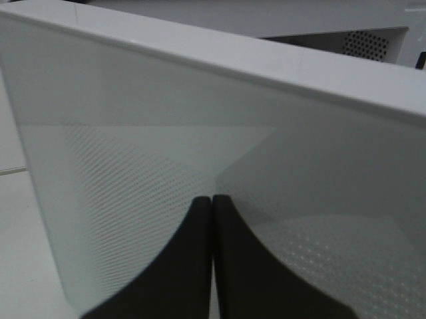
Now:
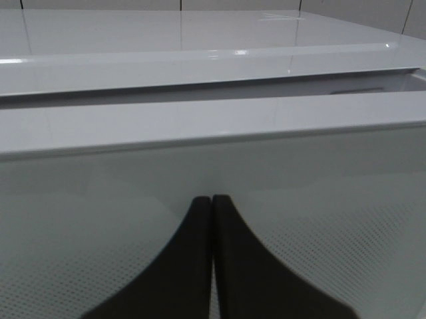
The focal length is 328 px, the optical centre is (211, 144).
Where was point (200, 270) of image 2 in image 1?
on the gripper
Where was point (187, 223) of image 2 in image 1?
on the gripper
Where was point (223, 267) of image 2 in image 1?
on the gripper
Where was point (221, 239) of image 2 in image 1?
on the gripper
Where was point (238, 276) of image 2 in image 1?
on the gripper
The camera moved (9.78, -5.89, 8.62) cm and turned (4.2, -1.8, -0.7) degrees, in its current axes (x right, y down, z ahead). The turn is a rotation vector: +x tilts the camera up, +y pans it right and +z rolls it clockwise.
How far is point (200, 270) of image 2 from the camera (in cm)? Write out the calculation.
Same point in image 1: it moves with the camera, so can't triangulate
Depth: about 7.4 cm
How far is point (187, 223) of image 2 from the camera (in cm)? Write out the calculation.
Same point in image 1: it moves with the camera, so can't triangulate
Depth: about 9.6 cm
